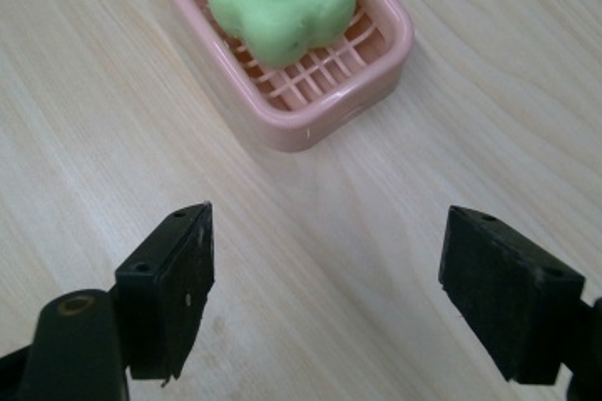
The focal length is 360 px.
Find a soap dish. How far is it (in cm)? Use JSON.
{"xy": [273, 96], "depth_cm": 17.7}
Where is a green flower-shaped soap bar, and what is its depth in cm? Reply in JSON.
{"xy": [283, 27], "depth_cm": 14.7}
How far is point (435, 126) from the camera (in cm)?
19.1
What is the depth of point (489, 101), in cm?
19.2
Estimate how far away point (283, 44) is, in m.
0.152
